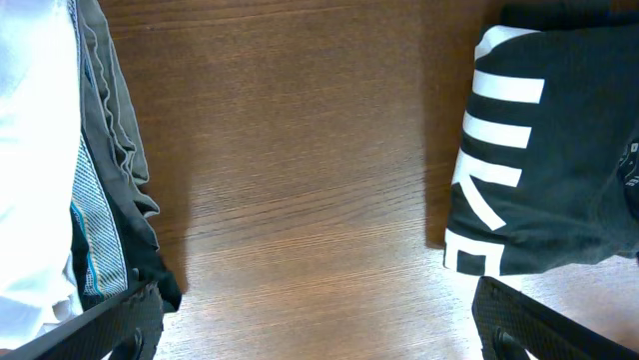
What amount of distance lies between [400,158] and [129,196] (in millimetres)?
209

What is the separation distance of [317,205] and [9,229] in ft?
0.63

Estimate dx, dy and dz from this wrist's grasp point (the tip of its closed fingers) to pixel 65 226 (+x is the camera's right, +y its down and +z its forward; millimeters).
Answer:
(-131, -10, 70)

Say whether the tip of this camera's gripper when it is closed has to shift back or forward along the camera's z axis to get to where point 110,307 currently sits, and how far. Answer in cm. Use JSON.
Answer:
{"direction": "back", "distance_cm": 2.0}

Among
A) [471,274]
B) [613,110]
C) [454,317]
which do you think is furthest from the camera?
[454,317]

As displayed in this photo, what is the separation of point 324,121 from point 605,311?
0.39 meters

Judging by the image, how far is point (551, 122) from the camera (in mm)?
221

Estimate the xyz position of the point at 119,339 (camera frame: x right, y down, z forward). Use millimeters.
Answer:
(-48, 38, 77)

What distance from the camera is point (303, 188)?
10.77 inches

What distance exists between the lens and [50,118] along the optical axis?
0.445 feet

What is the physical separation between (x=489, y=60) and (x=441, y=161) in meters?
0.09

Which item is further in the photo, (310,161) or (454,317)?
(454,317)

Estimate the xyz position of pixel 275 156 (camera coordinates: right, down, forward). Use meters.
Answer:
(-0.038, -0.019, 0.261)

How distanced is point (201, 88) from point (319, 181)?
11.6 cm

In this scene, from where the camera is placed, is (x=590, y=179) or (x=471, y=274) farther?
(x=471, y=274)

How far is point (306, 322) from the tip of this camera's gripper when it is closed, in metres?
0.26

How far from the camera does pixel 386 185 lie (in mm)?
281

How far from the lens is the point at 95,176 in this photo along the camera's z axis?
0.621 feet

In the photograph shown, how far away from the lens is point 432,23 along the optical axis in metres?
0.24

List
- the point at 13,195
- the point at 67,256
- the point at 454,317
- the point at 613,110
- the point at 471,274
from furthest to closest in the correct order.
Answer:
1. the point at 454,317
2. the point at 471,274
3. the point at 613,110
4. the point at 67,256
5. the point at 13,195

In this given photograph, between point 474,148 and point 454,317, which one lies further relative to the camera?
point 454,317

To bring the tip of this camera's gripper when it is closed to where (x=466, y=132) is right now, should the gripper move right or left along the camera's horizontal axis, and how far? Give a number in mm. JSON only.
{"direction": "right", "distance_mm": 109}

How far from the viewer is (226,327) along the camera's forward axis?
12.50 inches

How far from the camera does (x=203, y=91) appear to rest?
0.24m

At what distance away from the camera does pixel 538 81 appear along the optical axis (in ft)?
0.70

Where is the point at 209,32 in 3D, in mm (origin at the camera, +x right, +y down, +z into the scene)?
(-79, -103, 224)

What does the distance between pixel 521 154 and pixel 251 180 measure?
0.20m
